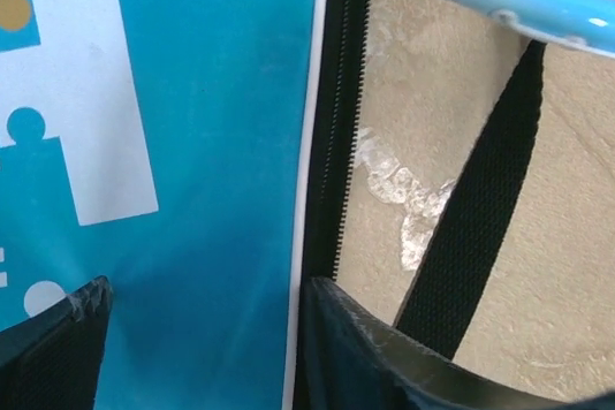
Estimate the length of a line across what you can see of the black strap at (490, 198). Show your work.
Real size ≈ 2.0 cm
Opposite edges: (457, 184), (514, 209)
Size in pixels = √((514 - 457)² + (209 - 184)²) = 62 px
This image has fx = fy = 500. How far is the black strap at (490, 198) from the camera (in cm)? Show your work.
Depth = focal length × real size / size in pixels = 500 × 2.0 / 62 = 16.1 cm
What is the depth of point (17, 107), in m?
0.144
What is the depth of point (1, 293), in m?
0.146
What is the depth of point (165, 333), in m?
0.149
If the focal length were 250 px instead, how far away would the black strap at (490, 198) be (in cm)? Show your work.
Depth = focal length × real size / size in pixels = 250 × 2.0 / 62 = 8.1 cm
